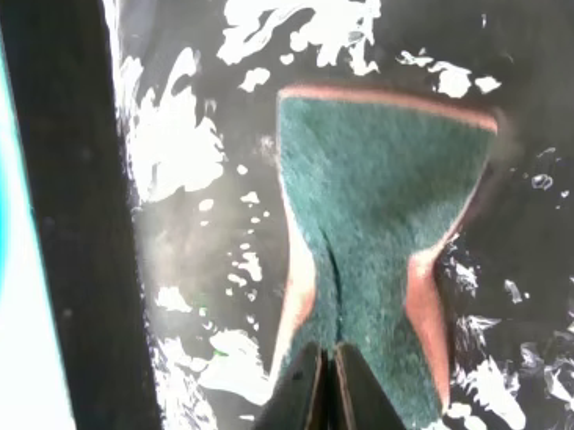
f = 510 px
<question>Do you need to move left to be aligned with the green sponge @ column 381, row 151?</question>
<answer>no</answer>
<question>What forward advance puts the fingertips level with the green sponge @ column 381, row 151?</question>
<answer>I'd say 2.5 inches.</answer>
